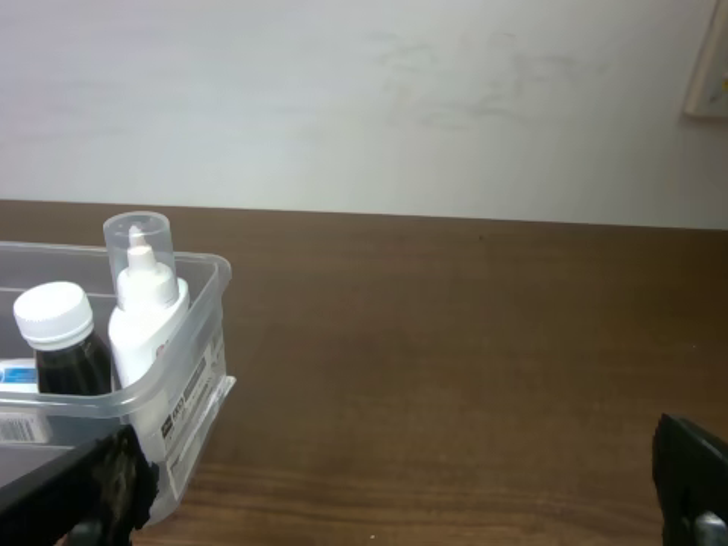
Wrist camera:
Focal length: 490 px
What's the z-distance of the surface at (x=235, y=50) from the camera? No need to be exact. About 55cm from the camera.
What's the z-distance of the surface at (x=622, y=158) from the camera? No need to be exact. About 57cm from the camera.
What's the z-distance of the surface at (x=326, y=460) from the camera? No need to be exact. About 30cm from the camera.
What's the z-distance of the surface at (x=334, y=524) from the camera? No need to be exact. About 26cm from the camera.
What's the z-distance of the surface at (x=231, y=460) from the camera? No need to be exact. About 30cm from the camera.
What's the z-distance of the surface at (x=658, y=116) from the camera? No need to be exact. About 55cm from the camera.
